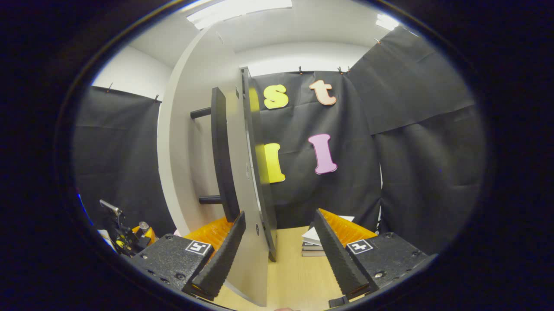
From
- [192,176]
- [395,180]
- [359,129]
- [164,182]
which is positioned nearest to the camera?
[164,182]

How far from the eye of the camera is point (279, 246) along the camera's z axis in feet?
2.137

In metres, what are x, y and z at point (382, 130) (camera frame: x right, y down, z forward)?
(0.700, -0.217, 0.716)

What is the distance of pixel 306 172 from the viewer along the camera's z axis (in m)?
0.909

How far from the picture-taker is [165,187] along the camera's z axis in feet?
0.264

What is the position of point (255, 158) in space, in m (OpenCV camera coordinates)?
(-0.072, 0.000, 0.438)

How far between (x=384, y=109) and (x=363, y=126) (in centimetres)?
23.2

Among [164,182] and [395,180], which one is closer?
[164,182]

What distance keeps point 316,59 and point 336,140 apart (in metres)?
0.961

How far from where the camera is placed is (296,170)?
918mm

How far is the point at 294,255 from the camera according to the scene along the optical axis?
0.546 m

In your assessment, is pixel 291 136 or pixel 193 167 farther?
pixel 291 136

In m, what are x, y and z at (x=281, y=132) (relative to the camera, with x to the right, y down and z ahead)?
(0.024, -0.210, 0.953)

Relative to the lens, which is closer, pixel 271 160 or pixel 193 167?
pixel 193 167

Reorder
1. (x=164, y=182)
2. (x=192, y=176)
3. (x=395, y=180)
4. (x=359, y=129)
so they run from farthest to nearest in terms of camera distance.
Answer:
(x=359, y=129), (x=395, y=180), (x=192, y=176), (x=164, y=182)

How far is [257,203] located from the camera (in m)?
0.449

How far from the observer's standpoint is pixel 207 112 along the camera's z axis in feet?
0.392

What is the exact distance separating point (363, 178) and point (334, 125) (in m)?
0.477

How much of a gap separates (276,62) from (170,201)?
4.711 ft

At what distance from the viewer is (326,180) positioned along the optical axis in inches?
34.96

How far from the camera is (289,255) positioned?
0.551 meters

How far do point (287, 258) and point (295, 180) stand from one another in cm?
56.6

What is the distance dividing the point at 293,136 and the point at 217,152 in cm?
86.3
